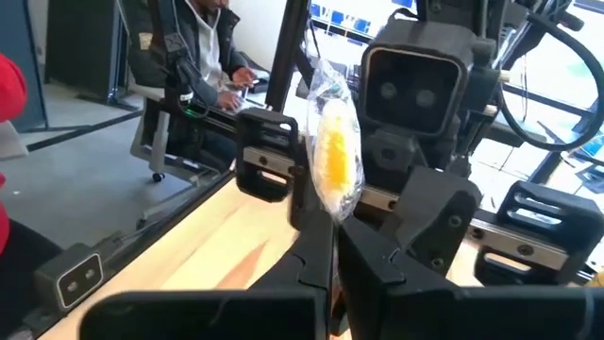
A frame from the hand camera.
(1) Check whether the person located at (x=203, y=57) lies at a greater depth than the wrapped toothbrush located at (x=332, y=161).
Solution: yes
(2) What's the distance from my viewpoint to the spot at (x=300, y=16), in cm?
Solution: Approximately 52.8 centimeters.
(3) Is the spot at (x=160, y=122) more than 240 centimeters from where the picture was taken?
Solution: no
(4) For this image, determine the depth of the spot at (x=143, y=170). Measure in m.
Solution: Its depth is about 1.745 meters.
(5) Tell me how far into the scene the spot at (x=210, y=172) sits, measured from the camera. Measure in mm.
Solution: Its depth is about 1256 millimeters.
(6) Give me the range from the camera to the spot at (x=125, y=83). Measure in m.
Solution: 2.398 meters or so.
